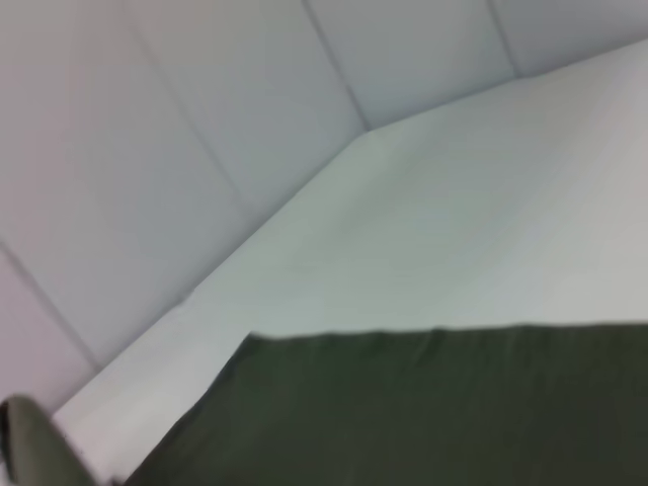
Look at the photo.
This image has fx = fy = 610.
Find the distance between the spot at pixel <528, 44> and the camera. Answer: 1038 mm from the camera.
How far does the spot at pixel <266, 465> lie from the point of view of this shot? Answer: The camera is 513 mm from the spot at pixel <266, 465>.
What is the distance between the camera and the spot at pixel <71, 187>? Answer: That's 944 mm.
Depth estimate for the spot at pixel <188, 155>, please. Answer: It's about 1084 mm away.
